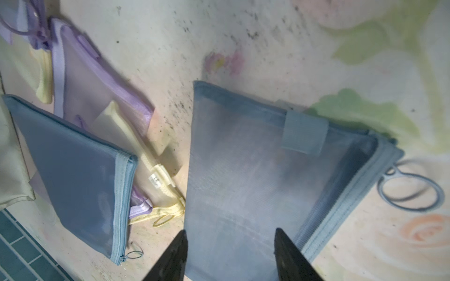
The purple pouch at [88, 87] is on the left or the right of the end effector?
left
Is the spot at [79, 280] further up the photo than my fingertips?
no
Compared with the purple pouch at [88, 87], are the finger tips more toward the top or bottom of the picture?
bottom
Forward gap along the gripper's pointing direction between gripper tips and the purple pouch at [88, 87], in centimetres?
10.7 cm
